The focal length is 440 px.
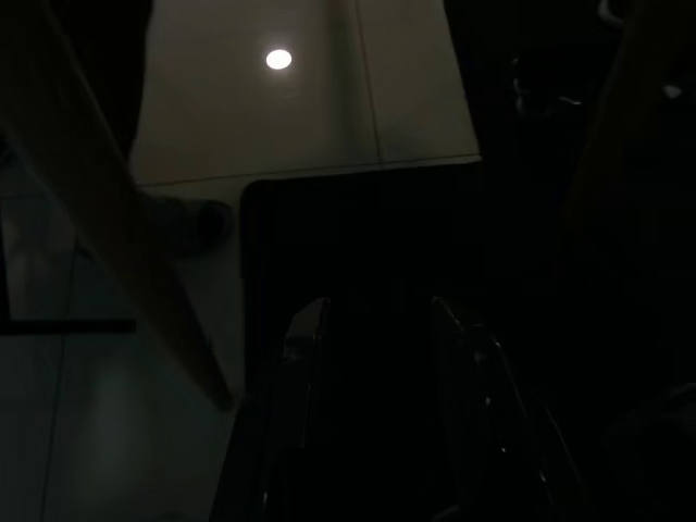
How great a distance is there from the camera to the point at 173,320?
1.202ft

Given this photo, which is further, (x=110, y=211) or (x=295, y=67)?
(x=295, y=67)

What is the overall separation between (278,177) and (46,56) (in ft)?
2.08

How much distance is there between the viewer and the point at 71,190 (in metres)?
0.23

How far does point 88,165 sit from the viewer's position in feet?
0.72

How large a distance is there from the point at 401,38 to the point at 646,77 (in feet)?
2.00

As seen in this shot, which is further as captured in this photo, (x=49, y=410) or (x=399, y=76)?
(x=399, y=76)

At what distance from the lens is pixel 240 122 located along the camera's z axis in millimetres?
838

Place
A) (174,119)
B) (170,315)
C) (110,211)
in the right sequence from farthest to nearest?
(174,119) → (170,315) → (110,211)

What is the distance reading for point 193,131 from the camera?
2.734 ft

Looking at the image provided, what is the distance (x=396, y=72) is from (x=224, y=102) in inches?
13.77

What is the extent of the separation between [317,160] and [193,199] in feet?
0.77

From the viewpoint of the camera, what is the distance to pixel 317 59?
2.908ft

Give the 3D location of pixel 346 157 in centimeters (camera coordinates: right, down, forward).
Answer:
(-0.4, -19.9, 81.1)

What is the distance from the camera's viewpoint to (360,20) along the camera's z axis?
92.1 cm

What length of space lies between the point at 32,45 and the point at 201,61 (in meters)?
0.82

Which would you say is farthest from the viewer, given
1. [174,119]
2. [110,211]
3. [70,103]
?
[174,119]

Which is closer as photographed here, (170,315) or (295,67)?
(170,315)

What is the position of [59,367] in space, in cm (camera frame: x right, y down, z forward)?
(-47.7, 17.1, 70.6)

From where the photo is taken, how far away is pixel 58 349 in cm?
71.6

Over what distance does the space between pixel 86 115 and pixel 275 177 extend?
23.75 inches

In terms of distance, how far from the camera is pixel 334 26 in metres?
0.92

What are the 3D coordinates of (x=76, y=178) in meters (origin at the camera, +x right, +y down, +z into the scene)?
(-0.140, -0.043, 0.220)
